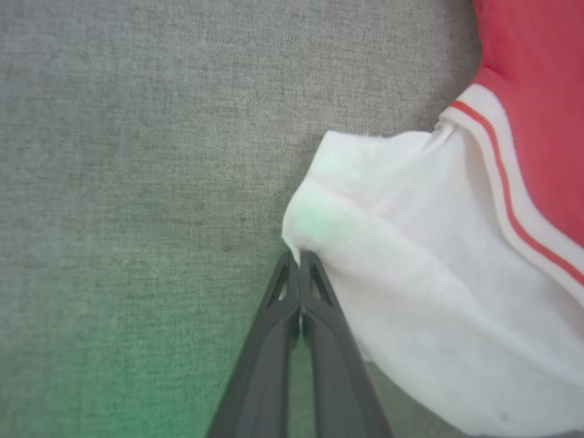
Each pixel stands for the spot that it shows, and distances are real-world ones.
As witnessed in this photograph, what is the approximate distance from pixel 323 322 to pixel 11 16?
142mm

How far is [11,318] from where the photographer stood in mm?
87

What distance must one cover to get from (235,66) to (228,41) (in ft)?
0.033

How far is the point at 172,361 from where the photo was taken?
0.091 metres

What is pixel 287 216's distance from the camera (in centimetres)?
9.8

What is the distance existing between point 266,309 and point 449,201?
77 millimetres

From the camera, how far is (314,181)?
3.95 inches

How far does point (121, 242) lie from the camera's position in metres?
0.092

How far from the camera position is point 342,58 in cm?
10.8

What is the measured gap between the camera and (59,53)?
0.317ft

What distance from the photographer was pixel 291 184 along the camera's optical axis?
100 millimetres

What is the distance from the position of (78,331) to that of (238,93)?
3.49 inches

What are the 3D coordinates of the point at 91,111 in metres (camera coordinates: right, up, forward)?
(-0.064, 0.034, 0.095)

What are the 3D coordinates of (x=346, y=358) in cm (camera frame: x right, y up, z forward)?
(1.2, -3.0, 6.4)

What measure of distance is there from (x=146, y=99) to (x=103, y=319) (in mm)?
70

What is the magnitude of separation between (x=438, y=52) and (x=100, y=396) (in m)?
0.168

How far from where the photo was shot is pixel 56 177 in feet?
0.302

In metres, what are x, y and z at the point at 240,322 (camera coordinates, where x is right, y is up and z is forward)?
(-0.016, -0.032, 0.094)
